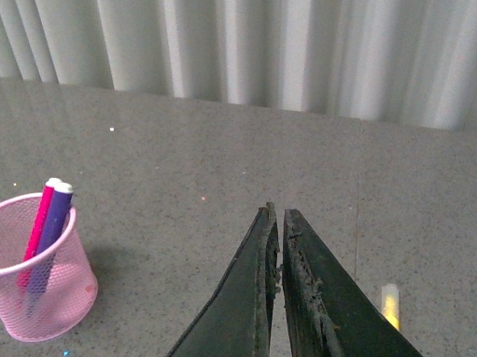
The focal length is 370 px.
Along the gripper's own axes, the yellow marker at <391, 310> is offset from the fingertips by 117 mm right, 228 mm down and 132 mm forward.
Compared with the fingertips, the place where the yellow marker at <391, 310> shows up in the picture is lower.
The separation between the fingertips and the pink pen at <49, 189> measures 275 mm.
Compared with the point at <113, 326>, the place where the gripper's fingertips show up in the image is higher.
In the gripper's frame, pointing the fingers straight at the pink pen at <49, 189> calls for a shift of 178 mm left and 123 mm down.
